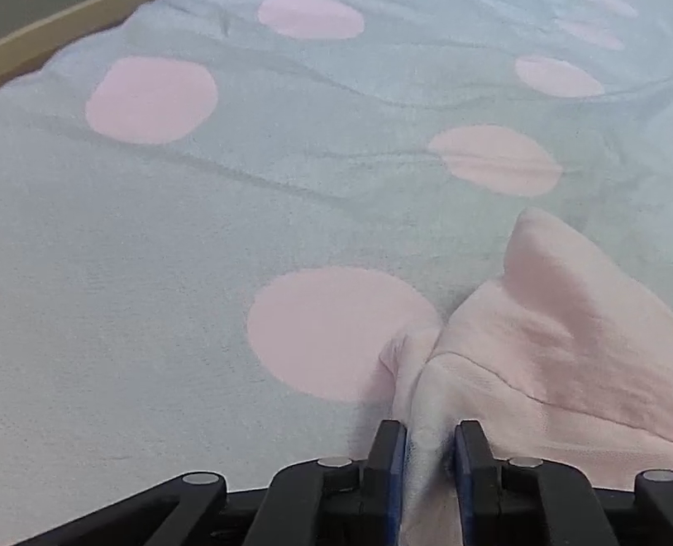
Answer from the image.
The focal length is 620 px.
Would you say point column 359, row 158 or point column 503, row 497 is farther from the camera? Point column 359, row 158.
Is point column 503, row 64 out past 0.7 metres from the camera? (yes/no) No.
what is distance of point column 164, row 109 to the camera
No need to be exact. About 0.30 metres.
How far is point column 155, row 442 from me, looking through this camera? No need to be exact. About 0.19 metres.
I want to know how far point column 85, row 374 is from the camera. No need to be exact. About 0.20 metres.
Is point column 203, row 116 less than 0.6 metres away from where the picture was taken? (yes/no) Yes.
